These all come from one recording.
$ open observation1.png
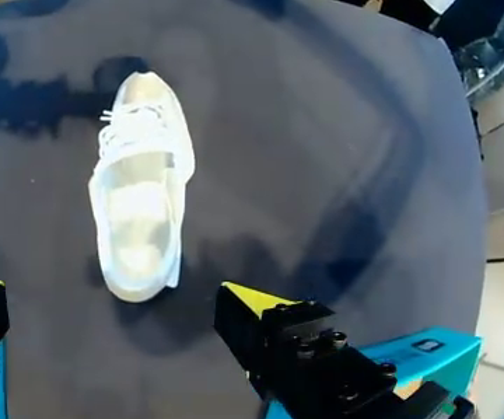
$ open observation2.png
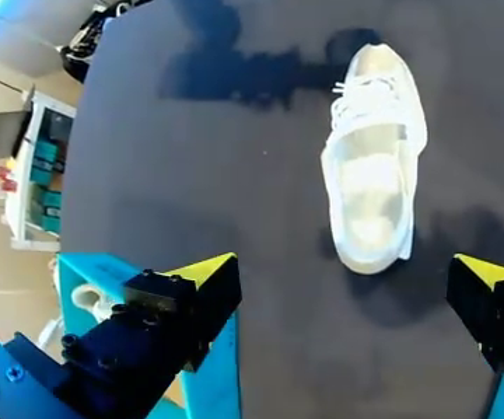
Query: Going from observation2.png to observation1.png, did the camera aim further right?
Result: Yes.
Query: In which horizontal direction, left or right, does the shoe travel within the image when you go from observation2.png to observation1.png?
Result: Left.
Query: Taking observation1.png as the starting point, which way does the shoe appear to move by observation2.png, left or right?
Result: Right.
